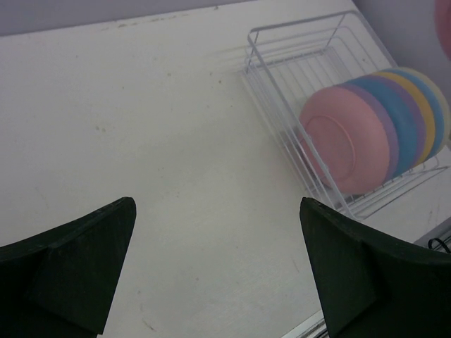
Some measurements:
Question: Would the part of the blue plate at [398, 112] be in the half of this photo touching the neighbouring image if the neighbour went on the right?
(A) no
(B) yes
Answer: (B)

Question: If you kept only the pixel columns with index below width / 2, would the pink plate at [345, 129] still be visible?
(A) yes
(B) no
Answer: (B)

